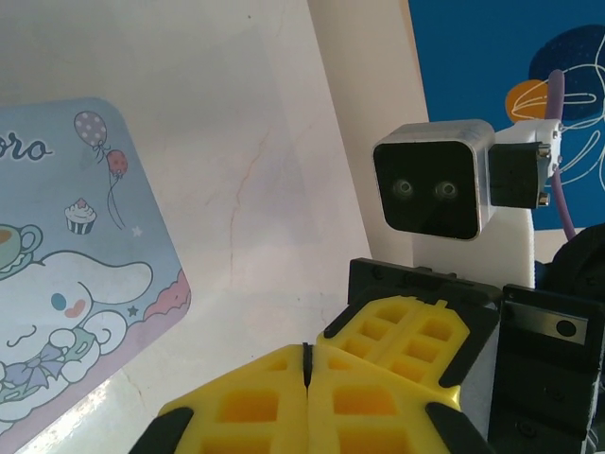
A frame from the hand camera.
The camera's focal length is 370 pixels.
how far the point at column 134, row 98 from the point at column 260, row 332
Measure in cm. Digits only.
25
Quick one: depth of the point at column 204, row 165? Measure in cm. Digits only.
34
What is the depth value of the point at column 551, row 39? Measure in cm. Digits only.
46
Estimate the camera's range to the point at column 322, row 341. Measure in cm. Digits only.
13
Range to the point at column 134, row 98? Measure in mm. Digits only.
286
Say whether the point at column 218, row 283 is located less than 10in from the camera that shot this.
no
